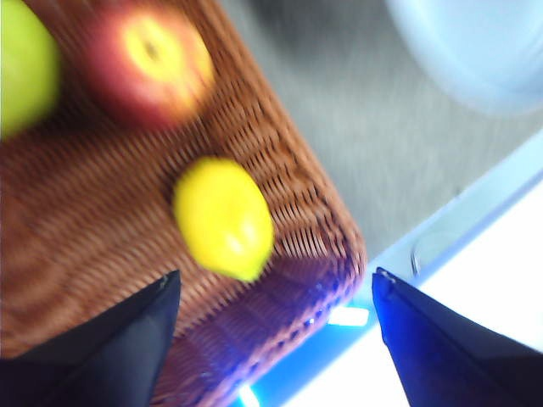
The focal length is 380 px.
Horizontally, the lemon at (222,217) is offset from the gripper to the left.
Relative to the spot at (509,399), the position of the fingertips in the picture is higher.
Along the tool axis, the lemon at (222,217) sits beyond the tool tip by 9.3 cm.
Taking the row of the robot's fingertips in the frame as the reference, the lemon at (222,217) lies above it.
